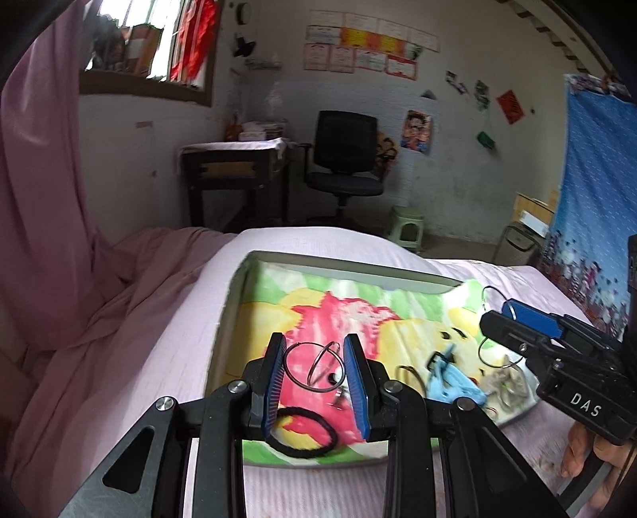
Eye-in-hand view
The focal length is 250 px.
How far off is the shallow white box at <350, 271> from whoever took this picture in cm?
34.2
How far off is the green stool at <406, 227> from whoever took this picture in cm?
174.5
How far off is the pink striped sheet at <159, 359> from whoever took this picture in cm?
21.3
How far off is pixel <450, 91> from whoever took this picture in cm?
145.3
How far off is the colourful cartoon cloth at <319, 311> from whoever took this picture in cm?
28.2
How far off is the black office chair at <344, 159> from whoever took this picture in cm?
164.1
